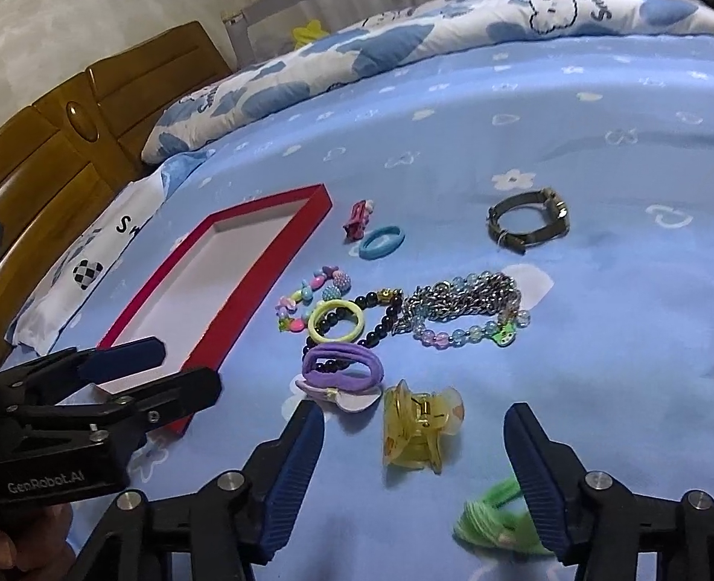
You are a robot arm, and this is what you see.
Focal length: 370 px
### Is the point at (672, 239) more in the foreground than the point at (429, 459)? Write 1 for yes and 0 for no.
0

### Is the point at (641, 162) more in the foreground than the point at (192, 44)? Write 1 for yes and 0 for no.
1

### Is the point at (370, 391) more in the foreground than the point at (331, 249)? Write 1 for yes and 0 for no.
1

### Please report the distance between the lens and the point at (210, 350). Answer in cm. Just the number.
25.8

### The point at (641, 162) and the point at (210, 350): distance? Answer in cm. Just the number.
39.4

